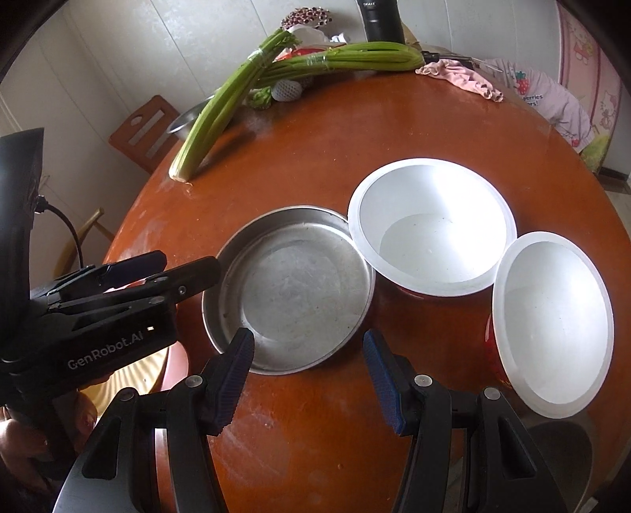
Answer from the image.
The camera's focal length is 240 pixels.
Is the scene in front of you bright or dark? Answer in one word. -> Bright
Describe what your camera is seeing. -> A reddish-brown wooden table holds a shallow round metal dish, bowls with white insides and long green stalks, with black gripper parts in the foreground.
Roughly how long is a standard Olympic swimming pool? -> An Olympic swimming pool is 50 metres long.
At what distance from the camera does the surface at x=135, y=100 appear? -> 80.6cm.
Please give distance of the surface at x=135, y=100 from the round steel plate seen at x=289, y=287. -> 145.7cm.
between the surface at x=224, y=82 and the surface at x=425, y=172 which is further from camera -> The surface at x=224, y=82.
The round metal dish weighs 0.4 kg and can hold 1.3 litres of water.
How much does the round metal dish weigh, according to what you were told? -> 0.4 kg
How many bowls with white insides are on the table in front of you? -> Two bowls
